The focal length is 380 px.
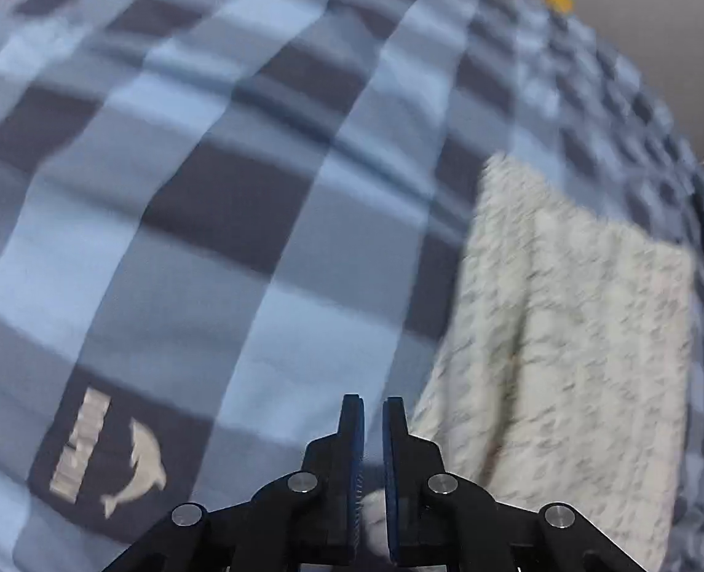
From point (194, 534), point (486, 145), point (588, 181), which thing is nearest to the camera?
point (194, 534)

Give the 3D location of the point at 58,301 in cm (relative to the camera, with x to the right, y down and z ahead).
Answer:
(-15.1, 0.6, 15.1)

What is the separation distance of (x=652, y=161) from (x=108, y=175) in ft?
2.841

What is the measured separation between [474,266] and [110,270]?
0.211 m

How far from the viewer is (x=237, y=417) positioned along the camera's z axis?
171mm

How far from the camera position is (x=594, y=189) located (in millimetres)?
375

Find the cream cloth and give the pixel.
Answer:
[571, 348]

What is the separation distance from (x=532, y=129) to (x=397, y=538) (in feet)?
1.352

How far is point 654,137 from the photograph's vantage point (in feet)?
2.102

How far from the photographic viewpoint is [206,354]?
0.176 m

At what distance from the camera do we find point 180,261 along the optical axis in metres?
0.184

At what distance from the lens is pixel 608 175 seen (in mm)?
413

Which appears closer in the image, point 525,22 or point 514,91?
point 514,91

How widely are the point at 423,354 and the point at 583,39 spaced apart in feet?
2.800

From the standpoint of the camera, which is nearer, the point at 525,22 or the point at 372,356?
the point at 372,356

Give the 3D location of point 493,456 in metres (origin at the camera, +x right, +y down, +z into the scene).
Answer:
(0.078, 0.095, 0.185)

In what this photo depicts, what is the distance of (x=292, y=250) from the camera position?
21.0cm

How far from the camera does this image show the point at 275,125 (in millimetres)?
235
